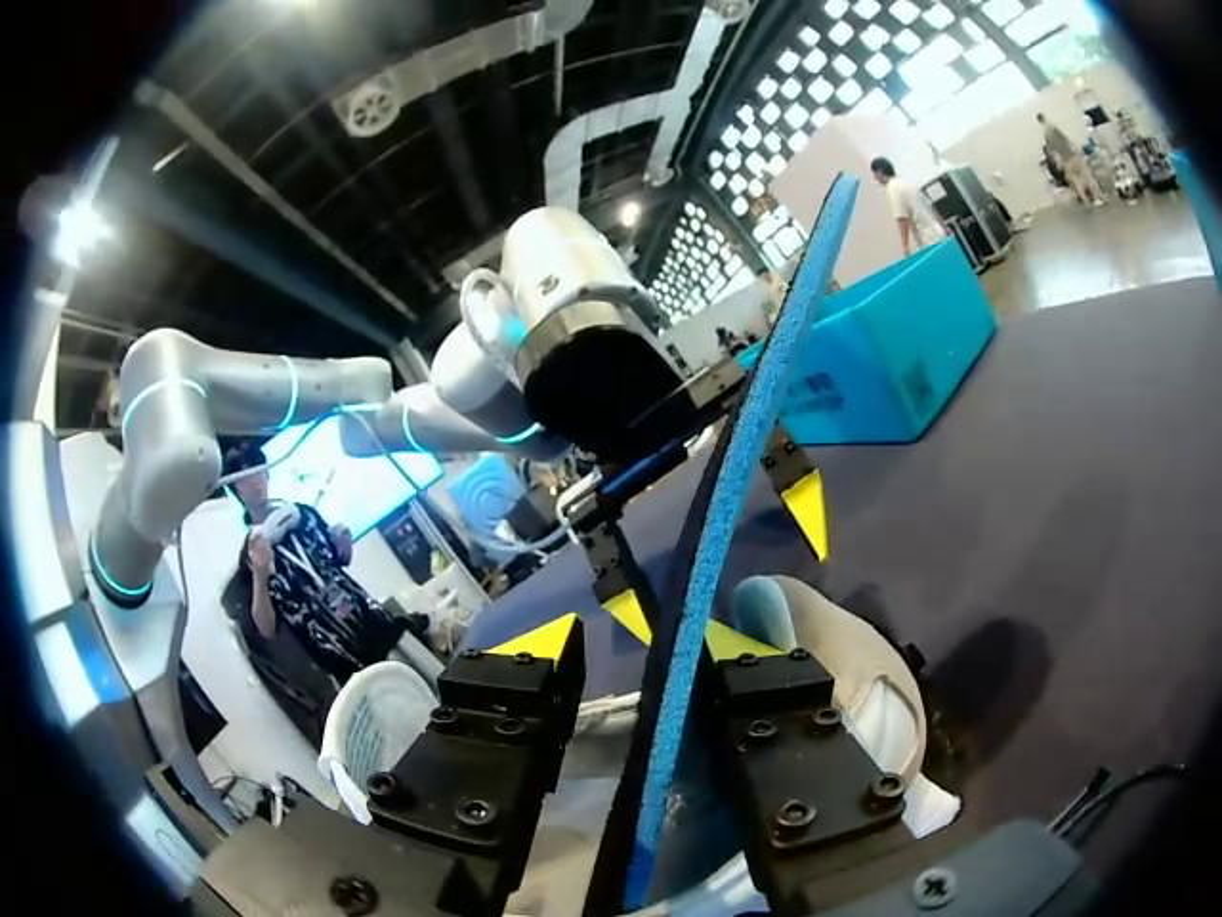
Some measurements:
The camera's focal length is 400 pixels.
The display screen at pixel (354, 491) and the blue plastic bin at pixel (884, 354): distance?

about 75 in

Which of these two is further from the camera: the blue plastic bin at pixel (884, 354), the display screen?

the display screen

